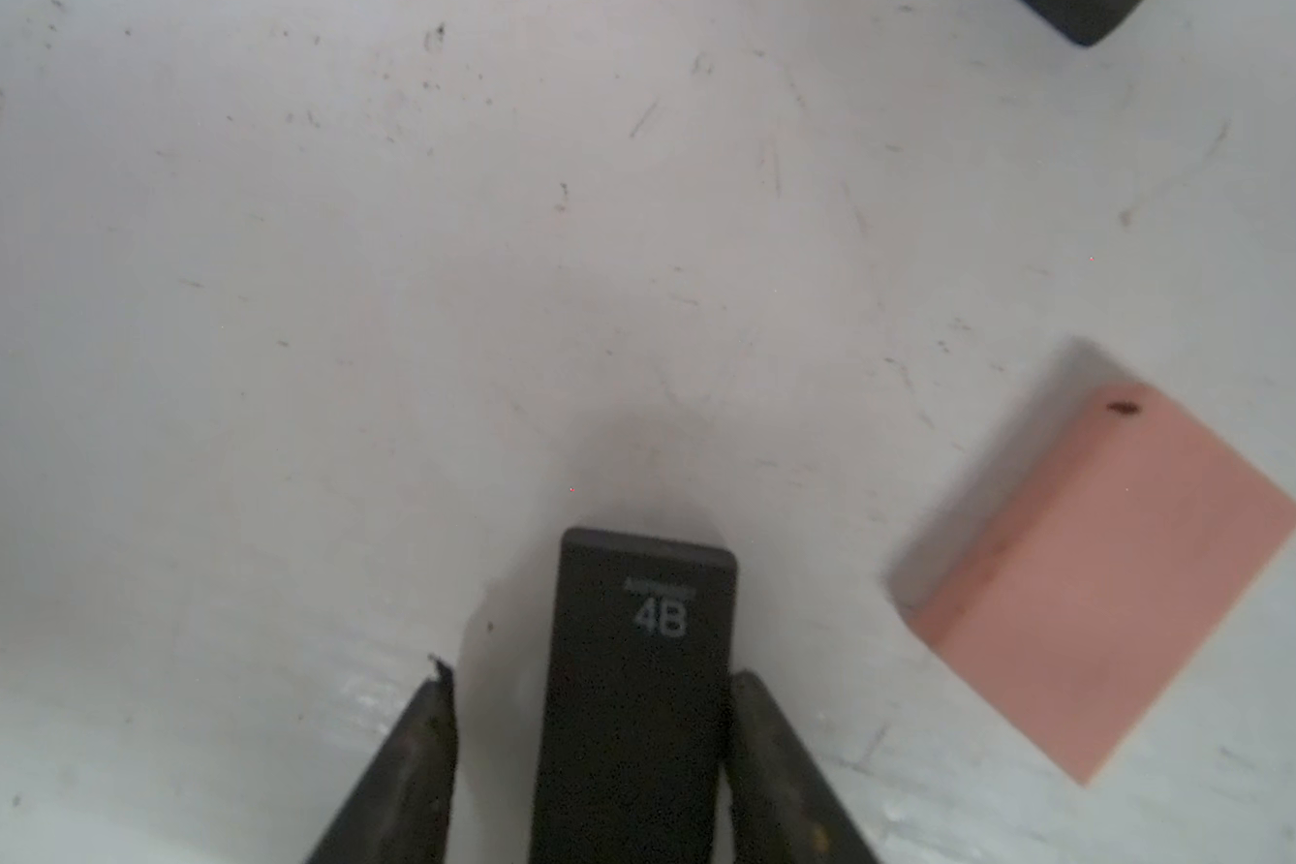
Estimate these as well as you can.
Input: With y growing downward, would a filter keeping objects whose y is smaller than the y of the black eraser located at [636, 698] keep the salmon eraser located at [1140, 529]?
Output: yes
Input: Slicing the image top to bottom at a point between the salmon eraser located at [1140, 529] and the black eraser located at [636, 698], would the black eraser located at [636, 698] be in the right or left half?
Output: left
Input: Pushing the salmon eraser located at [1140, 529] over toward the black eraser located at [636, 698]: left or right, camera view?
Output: left
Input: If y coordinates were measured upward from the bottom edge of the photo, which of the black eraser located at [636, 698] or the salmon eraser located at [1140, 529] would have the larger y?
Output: the salmon eraser
